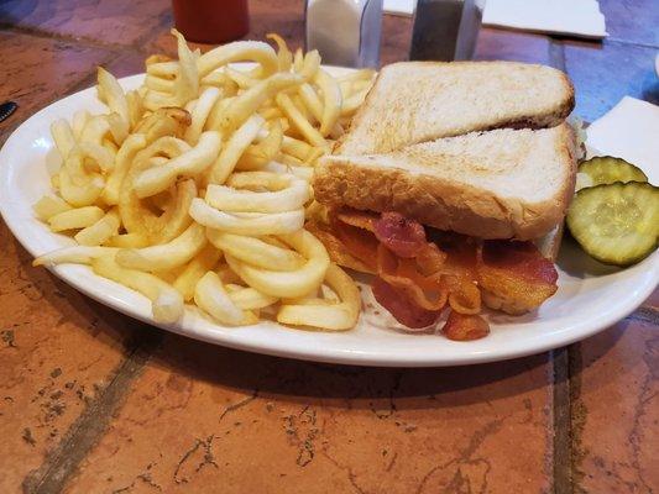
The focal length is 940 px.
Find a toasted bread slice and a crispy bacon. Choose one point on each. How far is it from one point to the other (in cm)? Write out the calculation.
Toasted bread slice: at (461, 180), depth ~ 40.9 cm
Crispy bacon: at (443, 272), depth ~ 40.0 cm
Difference in the image plane ~ 4.0 cm
Depth difference = 40.9 - 40.0 = 0.9 cm
Total distance = sqrt(difference in the image plane**2 + depth difference**2) = sqrt(4.0**2 + 0.9**2) = 4.1 cm
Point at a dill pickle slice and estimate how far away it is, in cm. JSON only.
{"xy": [608, 172], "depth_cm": 45.9}
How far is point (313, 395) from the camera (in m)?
0.384
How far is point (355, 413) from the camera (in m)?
0.378
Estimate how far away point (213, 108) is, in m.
0.439
